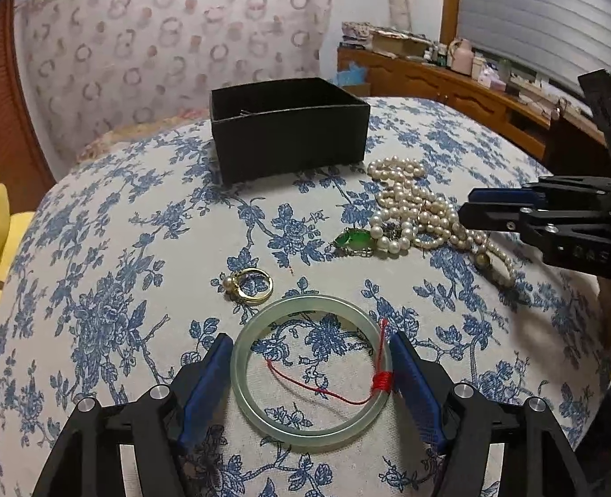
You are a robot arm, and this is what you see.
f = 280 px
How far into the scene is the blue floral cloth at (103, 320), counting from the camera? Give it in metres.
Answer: 0.130 metres
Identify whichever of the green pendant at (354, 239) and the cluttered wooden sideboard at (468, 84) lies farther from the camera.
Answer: the cluttered wooden sideboard
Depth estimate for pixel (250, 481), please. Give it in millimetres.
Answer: 79 millimetres
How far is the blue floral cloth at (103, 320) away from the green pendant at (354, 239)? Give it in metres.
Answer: 0.163 metres
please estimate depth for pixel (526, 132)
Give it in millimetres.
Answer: 894 millimetres
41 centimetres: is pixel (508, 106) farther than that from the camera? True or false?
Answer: true
